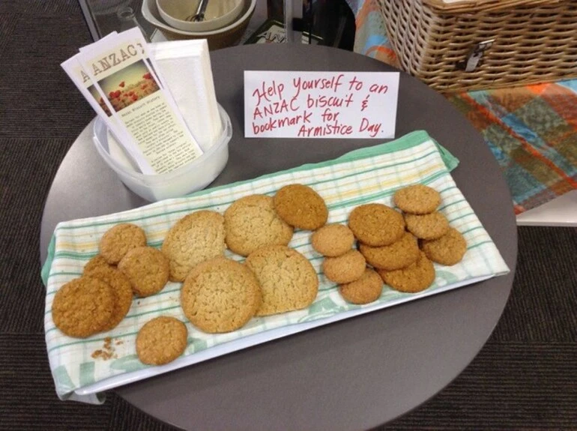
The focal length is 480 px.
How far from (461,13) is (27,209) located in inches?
56.1

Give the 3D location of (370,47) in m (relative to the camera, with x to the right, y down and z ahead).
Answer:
(0.19, -0.38, 1.08)

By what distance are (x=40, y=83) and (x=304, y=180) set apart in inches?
59.3

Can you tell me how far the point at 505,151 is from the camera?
112 centimetres

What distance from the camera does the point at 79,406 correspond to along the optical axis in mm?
1228

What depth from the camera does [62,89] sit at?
1.84m

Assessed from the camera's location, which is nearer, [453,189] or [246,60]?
[453,189]

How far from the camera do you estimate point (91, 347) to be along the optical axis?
2.11 ft

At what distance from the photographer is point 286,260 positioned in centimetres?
71

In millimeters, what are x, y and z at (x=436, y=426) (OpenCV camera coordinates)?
(370, 529, 1192)

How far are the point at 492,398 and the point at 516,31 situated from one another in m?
0.90

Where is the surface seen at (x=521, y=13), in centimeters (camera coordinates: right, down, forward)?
(38, -33, 78)

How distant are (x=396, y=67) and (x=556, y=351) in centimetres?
89

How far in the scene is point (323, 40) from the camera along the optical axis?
56.9 inches

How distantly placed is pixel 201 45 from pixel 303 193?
0.88 ft

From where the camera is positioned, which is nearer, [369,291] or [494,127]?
[369,291]

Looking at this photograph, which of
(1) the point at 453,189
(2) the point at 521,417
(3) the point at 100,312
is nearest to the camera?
(3) the point at 100,312

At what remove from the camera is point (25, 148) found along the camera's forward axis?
169 centimetres

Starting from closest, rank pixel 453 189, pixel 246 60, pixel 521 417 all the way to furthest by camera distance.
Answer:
pixel 453 189, pixel 246 60, pixel 521 417

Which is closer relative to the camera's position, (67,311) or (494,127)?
(67,311)

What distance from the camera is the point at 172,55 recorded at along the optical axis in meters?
0.69

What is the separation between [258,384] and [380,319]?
20 cm

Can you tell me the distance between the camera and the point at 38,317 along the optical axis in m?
1.36
